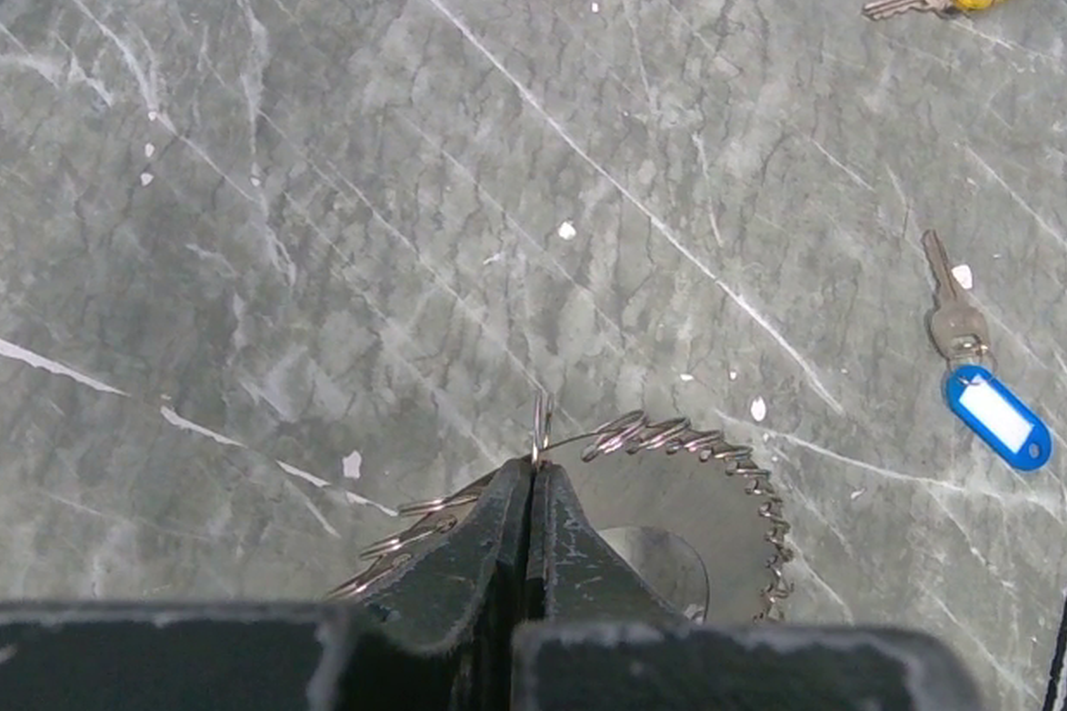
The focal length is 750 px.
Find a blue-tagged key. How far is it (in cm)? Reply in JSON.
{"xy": [983, 401], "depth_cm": 28.1}
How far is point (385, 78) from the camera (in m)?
0.275
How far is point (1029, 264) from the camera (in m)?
0.302
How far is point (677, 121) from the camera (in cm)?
29.0
